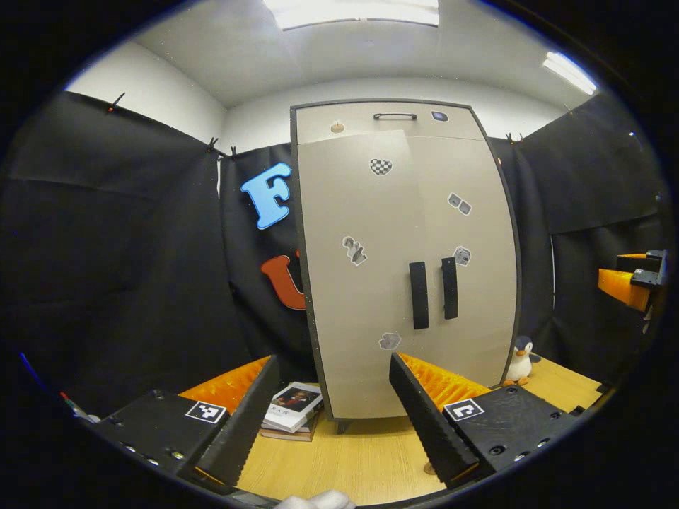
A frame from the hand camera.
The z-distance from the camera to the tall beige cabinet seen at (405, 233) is 451 millimetres.
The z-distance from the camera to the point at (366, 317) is 454 millimetres.
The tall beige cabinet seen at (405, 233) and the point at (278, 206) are 761 millimetres apart.
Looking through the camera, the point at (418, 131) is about 449 millimetres away.
